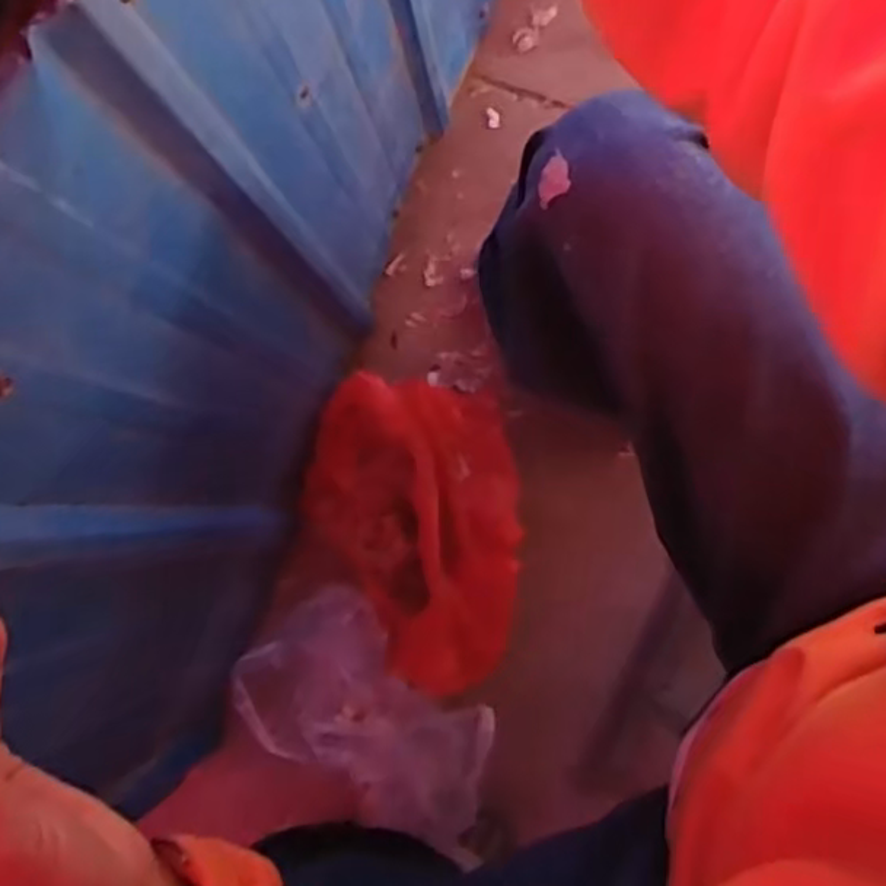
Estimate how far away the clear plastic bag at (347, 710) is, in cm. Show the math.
Edge pixels: (243, 656), (479, 863)
True size ≈ 29.4 cm
Apparent size = √((479 − 243)² + (863 − 656)²) = 314 px
Focal length ≈ 930 px
Distance = focal length × true size ÷ apparent size = 930 × 29.4 ÷ 314 = 87.1 cm
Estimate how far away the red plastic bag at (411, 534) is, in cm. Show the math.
Edge pixels: (424, 380), (426, 693)
True size ≈ 30.9 cm
Apparent size = √((426 − 424)² + (693 − 380)²) = 313 px
Distance = focal length × true size ÷ apparent size = 930 × 30.9 ÷ 313 = 91.8 cm
